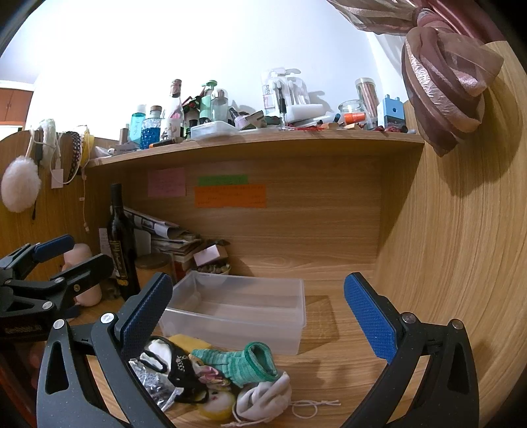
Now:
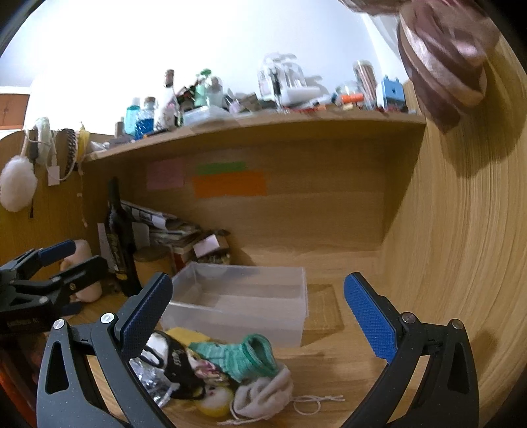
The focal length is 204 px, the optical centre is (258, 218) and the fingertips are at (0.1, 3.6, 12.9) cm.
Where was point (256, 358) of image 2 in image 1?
[257, 364]
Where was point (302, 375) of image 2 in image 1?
[299, 381]
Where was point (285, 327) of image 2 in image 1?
[283, 336]
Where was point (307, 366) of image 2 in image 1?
[304, 373]
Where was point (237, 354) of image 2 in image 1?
[239, 360]
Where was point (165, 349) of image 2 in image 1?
[168, 355]
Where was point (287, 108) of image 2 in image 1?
[291, 126]
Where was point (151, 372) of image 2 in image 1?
[154, 377]
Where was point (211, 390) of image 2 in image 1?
[214, 394]
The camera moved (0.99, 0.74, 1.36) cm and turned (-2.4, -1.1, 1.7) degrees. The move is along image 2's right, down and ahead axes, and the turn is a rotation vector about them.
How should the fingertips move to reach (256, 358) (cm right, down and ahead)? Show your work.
Match in image 1: (257, 364)
Lens distortion: too large to triangulate
Estimated depth ≈ 17.8 cm
Right of the camera ≈ -0.3 cm
Down from the camera ≈ 14.8 cm
From the fingertips = (right, down, depth) - fingertips = (-0.3, 14.8, 17.8) - (0.1, 3.6, 12.9) = (-0.4, 11.2, 4.9) cm
Between the fingers? no
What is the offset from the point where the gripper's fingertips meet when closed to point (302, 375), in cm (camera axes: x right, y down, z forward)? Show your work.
Match in image 1: (299, 381)
Lens distortion: too large to triangulate
Estimated depth ≈ 21.4 cm
Right of the camera ≈ 6.1 cm
Down from the camera ≈ 21.6 cm
From the fingertips = (right, down, depth) - fingertips = (6.1, 21.6, 21.4) - (0.1, 3.6, 12.9) = (6.0, 18.0, 8.5) cm
Between the fingers? no
